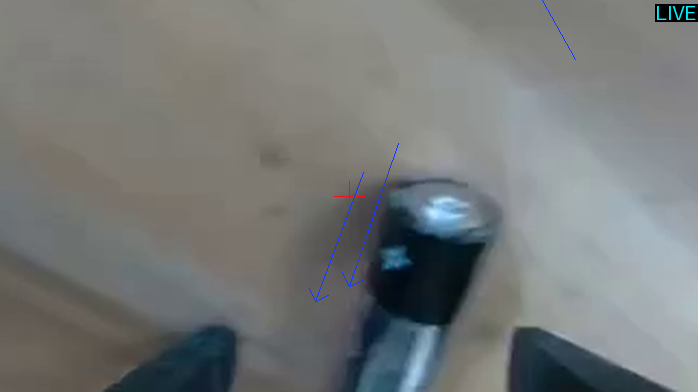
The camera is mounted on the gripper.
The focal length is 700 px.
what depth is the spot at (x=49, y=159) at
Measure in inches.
3.2 inches
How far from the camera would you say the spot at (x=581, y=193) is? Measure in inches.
3.7 inches
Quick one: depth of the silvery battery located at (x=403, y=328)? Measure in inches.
3.7 inches
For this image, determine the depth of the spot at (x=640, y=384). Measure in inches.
3.3 inches
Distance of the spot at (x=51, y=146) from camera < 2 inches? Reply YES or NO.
NO
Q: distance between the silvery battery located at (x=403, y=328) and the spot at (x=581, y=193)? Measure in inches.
1.2 inches
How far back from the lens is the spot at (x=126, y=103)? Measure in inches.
3.1 inches
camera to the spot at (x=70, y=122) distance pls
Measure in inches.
3.1 inches
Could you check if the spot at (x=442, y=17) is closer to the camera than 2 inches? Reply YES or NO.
NO
